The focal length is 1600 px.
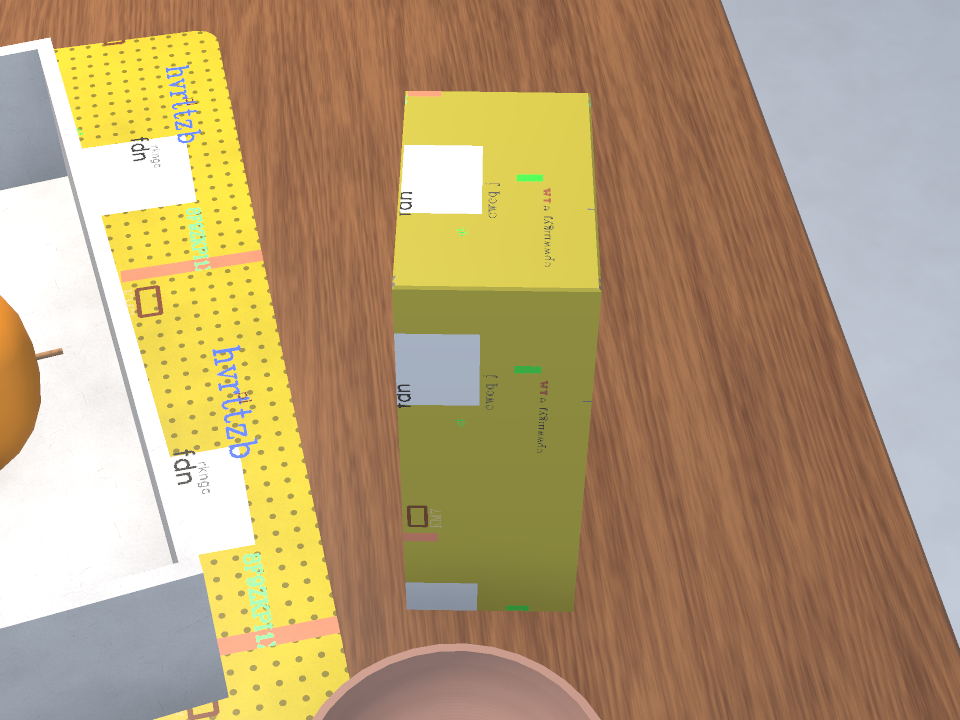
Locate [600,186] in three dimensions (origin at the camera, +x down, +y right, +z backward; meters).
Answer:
(-0.081, 0.056, -0.747)

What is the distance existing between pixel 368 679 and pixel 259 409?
15.1cm

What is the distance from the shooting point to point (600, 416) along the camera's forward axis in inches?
25.60

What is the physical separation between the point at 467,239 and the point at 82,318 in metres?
0.263

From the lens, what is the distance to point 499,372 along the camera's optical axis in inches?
19.29

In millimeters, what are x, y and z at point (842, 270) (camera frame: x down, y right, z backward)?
(-95, 386, -1700)

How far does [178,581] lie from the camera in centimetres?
50.4

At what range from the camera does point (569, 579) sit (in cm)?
57.0

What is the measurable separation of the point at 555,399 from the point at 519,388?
0.012 m

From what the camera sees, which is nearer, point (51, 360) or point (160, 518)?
point (160, 518)

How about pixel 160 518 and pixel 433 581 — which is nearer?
pixel 433 581

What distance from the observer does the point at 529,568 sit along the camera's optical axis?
1.854 feet

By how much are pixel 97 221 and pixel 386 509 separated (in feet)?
0.517

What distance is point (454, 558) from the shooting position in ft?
1.841

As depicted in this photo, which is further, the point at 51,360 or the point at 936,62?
the point at 936,62

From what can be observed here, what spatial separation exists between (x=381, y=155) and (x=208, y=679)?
0.301m

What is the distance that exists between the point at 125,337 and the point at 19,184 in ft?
0.651

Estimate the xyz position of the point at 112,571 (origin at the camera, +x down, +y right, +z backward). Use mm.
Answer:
(78, -136, -592)

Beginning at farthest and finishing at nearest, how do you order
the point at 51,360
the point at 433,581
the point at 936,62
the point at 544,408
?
the point at 936,62
the point at 51,360
the point at 433,581
the point at 544,408

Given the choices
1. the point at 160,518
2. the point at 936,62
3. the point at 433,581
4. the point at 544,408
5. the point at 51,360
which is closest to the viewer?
the point at 544,408

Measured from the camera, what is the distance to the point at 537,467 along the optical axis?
1.718 ft

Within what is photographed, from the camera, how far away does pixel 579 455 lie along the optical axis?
51.9 centimetres

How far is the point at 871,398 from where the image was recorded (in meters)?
1.576
